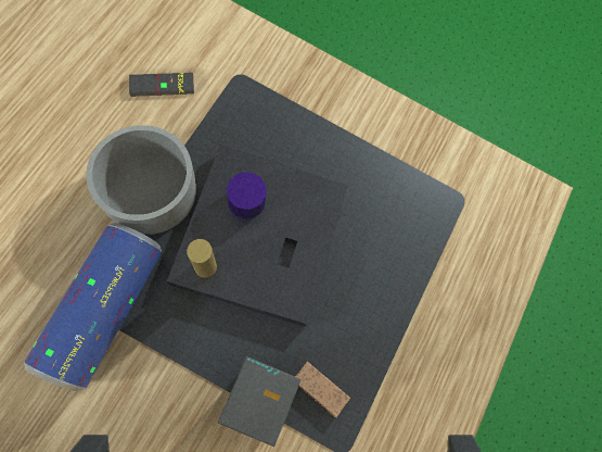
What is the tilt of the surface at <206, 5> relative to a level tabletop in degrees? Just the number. 0
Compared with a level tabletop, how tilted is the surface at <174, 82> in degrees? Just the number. 0
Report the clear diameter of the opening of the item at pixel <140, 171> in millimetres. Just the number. 80
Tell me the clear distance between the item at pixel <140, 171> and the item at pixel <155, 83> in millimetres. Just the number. 60
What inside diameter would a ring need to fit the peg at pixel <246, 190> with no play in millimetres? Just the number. 35
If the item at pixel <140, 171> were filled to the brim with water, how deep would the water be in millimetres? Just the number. 50
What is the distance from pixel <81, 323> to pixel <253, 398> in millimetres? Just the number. 166
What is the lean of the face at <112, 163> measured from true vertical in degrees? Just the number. 3
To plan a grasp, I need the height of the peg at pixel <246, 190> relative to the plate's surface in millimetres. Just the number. 31
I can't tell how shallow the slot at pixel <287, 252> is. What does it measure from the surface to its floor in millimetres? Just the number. 14
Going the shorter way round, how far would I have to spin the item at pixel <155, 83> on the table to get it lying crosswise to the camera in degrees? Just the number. 6
